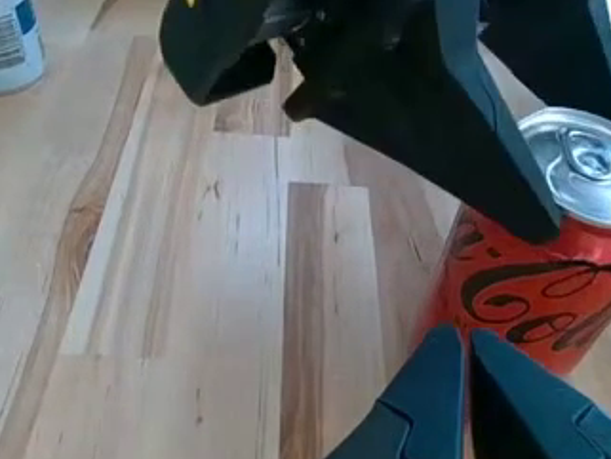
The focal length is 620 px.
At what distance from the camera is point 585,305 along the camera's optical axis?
176mm

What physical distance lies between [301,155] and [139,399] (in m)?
0.168

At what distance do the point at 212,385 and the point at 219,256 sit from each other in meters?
0.070

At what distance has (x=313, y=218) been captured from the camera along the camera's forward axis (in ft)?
1.081

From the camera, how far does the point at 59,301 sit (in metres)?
0.284

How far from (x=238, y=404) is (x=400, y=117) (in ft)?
0.469

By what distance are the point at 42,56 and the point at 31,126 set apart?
0.053m

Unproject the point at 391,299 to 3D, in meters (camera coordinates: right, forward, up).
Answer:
(0.042, 0.294, -0.034)

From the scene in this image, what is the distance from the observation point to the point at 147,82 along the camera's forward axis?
40.3cm

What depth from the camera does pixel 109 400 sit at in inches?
9.90

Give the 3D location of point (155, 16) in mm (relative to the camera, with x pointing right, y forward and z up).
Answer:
(-102, 460, 149)

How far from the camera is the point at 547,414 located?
0.067 metres

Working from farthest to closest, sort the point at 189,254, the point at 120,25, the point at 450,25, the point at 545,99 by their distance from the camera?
the point at 120,25
the point at 189,254
the point at 545,99
the point at 450,25

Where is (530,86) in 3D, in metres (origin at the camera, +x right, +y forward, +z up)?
(0.083, 0.219, 0.053)

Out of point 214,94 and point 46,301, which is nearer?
point 214,94

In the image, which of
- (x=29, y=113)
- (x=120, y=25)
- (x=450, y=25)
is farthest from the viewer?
(x=120, y=25)

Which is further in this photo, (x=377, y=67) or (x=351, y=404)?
(x=351, y=404)

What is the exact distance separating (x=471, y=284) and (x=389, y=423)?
13.2cm

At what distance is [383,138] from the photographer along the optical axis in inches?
6.70

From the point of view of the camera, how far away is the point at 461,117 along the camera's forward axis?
0.151 meters

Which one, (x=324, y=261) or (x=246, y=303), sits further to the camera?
(x=324, y=261)

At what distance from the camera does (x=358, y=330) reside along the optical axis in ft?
0.919

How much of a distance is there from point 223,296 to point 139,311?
1.39 inches
